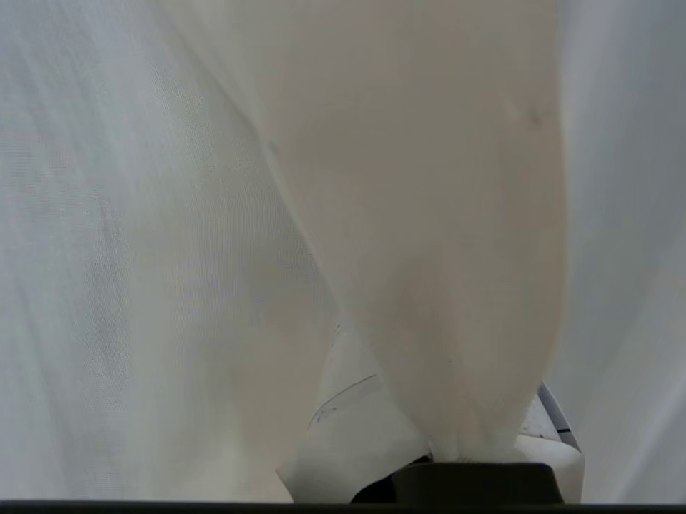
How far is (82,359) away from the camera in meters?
0.428

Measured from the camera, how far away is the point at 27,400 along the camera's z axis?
429 mm

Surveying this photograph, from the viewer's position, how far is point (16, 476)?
0.435 meters

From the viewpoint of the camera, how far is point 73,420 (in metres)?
0.439

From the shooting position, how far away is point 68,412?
44.1 cm

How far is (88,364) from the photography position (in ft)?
1.410

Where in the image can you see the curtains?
(426, 213)

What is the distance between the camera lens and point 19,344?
411mm
